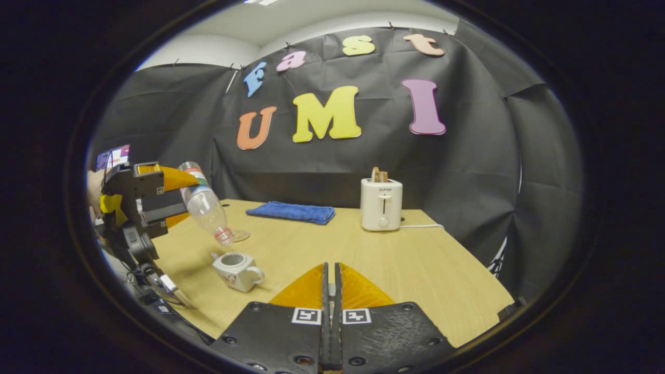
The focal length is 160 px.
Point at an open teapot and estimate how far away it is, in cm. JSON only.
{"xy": [236, 270], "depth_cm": 18.4}
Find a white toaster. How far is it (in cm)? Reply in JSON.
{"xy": [382, 204], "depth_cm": 45.2}
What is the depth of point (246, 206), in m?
0.750
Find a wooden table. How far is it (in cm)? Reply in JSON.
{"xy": [415, 259], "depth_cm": 29.0}
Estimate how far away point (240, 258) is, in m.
0.221
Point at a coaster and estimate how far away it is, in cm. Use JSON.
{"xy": [239, 235], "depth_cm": 41.3}
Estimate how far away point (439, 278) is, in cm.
20.8
